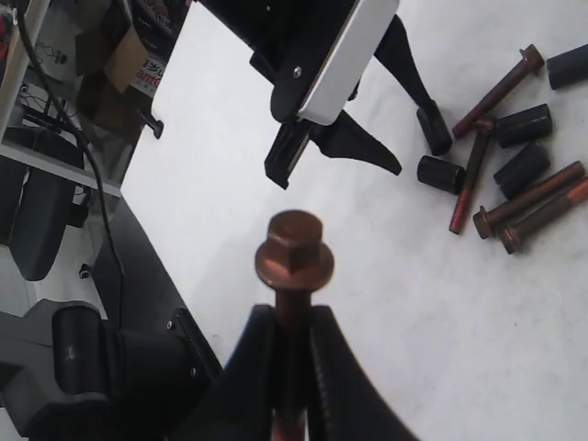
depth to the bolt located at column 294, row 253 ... 10.1 centimetres
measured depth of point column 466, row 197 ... 32.6 centimetres
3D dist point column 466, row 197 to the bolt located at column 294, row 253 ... 25.5 centimetres
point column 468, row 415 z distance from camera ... 29.6 centimetres
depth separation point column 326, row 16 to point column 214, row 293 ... 27.8 centimetres
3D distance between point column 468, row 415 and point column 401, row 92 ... 25.4 centimetres
